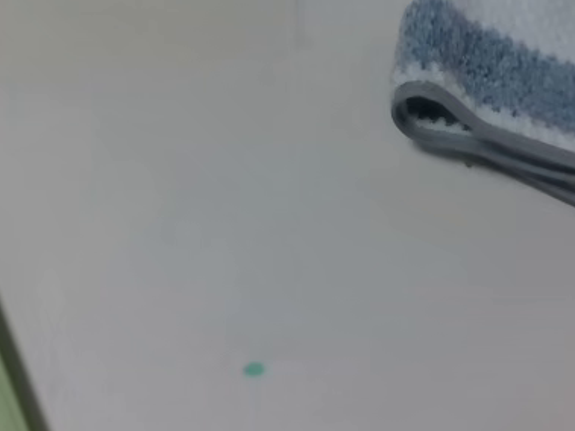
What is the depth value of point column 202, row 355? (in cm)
Around 41 centimetres
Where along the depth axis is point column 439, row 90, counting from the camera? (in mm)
Around 409 millimetres
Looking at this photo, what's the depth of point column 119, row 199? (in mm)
Around 439 millimetres
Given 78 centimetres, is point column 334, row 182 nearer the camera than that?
Yep
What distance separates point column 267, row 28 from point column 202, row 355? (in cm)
Around 18 centimetres
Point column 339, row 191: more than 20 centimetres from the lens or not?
Yep
